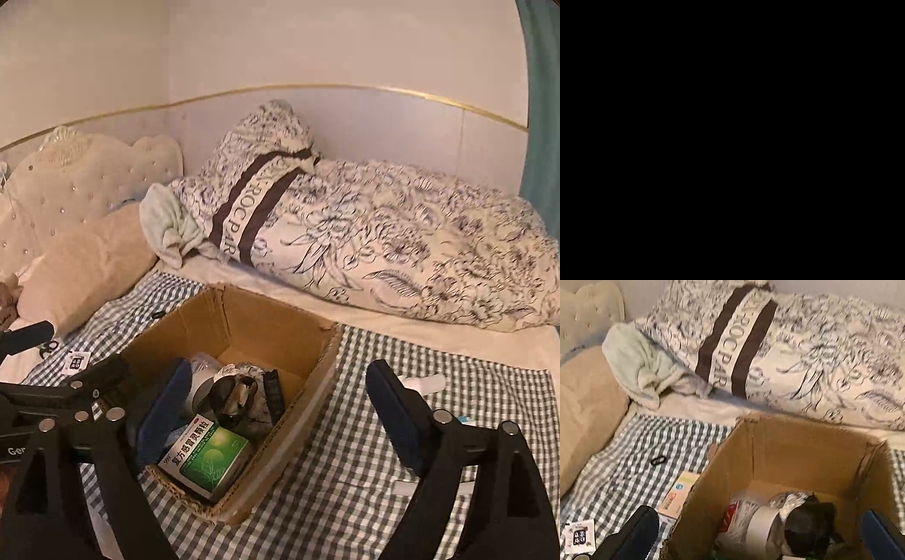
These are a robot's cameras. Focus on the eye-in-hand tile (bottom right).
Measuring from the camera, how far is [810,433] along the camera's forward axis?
357mm

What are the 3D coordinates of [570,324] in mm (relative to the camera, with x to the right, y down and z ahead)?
(-896, -534, 1068)

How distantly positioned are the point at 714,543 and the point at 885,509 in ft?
0.771

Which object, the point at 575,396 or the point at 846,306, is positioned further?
the point at 846,306

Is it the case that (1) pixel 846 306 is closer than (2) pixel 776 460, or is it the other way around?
(2) pixel 776 460

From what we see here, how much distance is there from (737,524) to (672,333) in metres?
0.508

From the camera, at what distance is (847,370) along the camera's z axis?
53.9cm

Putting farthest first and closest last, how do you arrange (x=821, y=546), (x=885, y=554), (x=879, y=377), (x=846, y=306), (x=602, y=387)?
(x=846, y=306) → (x=602, y=387) → (x=879, y=377) → (x=821, y=546) → (x=885, y=554)

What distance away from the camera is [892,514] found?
0.219 meters

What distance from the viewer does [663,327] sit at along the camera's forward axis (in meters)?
0.630

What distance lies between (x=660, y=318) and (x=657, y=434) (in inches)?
13.19

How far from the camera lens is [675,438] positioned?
1.836 ft

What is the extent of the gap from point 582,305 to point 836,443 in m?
1.467

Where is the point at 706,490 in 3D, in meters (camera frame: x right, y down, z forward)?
(-0.033, 0.085, 0.292)

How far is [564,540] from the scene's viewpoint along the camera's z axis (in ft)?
1.075

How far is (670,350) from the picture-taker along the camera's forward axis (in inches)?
24.78

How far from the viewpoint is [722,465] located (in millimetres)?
332

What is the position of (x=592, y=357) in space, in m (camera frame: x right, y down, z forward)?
(-0.446, -0.204, 0.677)

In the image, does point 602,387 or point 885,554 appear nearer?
point 885,554

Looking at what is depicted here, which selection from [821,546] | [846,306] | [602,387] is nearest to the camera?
[821,546]

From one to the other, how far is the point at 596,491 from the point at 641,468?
111 millimetres

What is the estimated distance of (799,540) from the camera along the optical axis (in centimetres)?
27.4

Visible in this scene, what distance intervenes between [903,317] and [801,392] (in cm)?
53.2
